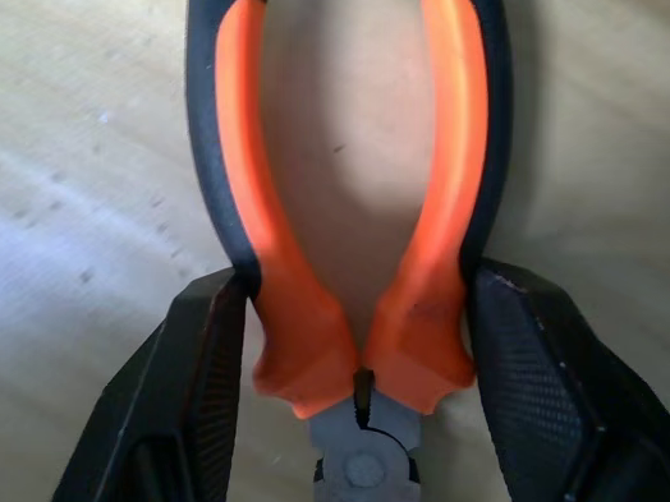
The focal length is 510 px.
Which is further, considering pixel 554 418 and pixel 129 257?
pixel 129 257

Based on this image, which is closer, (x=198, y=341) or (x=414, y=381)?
(x=198, y=341)

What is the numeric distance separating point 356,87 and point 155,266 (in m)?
0.055

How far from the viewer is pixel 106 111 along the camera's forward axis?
10.1 centimetres

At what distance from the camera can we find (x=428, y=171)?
99 mm

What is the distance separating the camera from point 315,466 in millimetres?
106

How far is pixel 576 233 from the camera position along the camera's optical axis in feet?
0.334

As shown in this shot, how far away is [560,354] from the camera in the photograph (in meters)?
0.067

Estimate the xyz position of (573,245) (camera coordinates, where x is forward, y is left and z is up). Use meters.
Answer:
(0.102, -0.047, 0.001)

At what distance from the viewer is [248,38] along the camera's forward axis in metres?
0.081

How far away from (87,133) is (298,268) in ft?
0.181

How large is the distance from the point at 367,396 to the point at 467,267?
0.030 m

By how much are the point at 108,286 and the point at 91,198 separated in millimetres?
19

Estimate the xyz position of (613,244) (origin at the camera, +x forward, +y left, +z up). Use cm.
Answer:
(10.3, -5.5, 0.1)

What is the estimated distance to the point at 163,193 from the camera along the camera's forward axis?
10.2 centimetres

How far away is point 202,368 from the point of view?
66mm

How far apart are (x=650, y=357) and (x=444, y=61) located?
75mm

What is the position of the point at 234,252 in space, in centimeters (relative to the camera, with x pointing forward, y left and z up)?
(8.7, 1.7, 0.0)

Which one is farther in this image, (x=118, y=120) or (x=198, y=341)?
(x=118, y=120)

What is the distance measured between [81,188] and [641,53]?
0.377ft

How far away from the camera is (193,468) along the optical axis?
62mm
